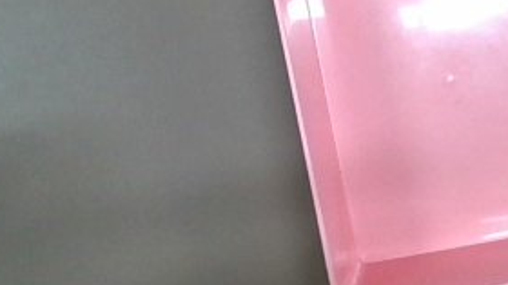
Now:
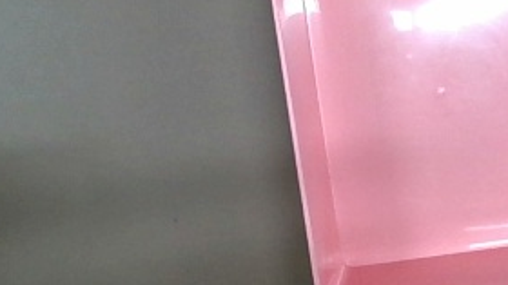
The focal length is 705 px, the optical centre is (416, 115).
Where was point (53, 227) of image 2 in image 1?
[63, 236]
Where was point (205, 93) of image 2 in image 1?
[211, 92]
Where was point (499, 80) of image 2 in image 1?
out of view
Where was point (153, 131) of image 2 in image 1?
[159, 134]
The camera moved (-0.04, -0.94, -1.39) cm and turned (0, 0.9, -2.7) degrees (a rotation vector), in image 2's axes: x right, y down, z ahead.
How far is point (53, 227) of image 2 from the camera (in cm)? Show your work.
Same point in image 1: (63, 236)
Lens distortion: small
Without the rotation = (63, 236) rotated by (0, -0.9, 2.7) degrees = (44, 220)
Shift in x = 44 - 53 = -9 px, too small to triangulate
Estimated depth ≈ 64.6 cm
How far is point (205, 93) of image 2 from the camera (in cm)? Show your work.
Same point in image 1: (211, 92)
Lens distortion: small
Without the rotation = (211, 92) rotated by (0, -0.9, 2.7) degrees = (200, 82)
Shift in y = 82 - 93 = -11 px
Pixels from centre = 82 - 115 = -33 px
Depth = (focal length · move down - pixels from centre · move ahead) / shift = (705 · (-0.94) - (-33) · (-1.39)) / (-11) = (-662.7 - 45.87) / (-11) = -708.57 / (-11) = 64.4 cm
